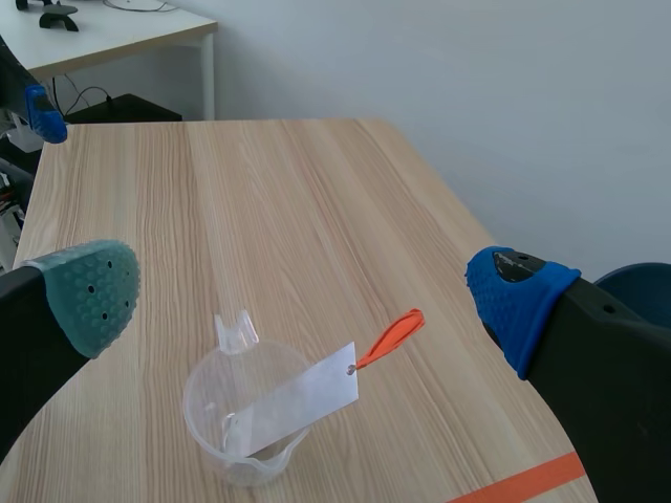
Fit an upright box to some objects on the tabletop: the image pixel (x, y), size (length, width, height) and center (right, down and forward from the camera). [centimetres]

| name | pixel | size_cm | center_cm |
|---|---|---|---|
| clear plastic measuring cup | [244, 369] | [10.9, 8.6, 8.6] | [-6.5, 12.4, 32.1] |

